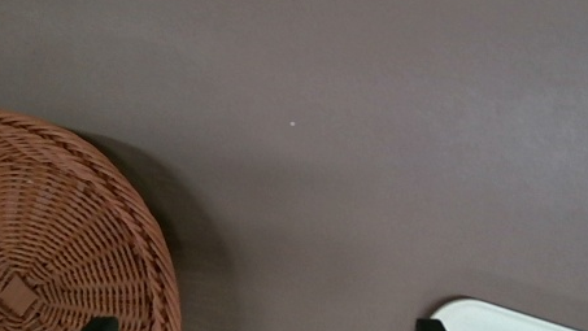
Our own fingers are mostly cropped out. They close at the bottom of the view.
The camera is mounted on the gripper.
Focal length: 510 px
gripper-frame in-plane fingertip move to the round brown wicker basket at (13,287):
left 222 millimeters; down 84 millimeters
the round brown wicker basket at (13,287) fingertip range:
328 millimeters
